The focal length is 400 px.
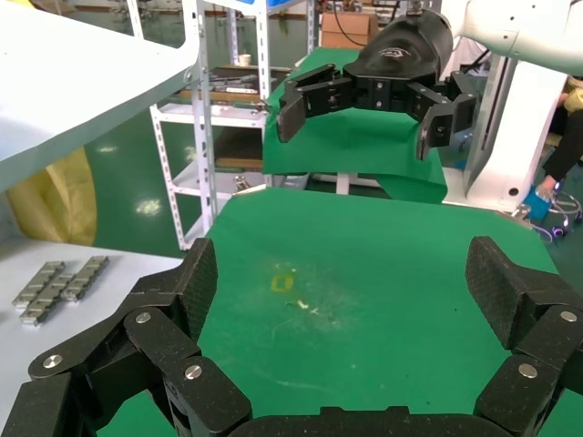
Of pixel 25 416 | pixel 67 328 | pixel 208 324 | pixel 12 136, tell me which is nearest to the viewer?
pixel 25 416

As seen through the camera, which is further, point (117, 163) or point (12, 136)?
point (117, 163)

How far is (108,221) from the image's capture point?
6.883 ft

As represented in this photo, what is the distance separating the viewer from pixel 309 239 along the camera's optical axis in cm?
68.0

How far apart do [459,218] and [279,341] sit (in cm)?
45.1

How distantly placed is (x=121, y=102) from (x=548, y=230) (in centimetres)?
234.2

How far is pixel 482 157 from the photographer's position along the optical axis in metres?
1.83

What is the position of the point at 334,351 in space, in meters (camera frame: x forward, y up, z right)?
(0.485, -0.165, 0.054)

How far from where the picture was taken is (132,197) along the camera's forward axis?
7.564 ft

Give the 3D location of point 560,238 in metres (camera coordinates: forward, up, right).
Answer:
(2.122, -0.110, 1.505)

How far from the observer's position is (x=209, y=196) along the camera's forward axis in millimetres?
713

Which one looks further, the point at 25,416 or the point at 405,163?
the point at 405,163

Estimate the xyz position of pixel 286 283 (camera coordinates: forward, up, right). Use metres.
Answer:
(0.586, -0.096, -0.007)

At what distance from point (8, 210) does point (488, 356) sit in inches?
35.95

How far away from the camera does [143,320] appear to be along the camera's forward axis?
10.6 cm

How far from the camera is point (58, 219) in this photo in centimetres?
85.3

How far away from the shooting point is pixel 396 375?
457mm

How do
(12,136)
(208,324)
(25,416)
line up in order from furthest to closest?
1. (208,324)
2. (12,136)
3. (25,416)

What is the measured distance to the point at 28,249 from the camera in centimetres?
81.9

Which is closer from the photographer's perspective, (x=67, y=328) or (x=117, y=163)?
(x=67, y=328)

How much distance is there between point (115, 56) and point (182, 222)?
1551mm

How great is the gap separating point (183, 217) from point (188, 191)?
44.1cm

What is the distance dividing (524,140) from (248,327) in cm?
162.5
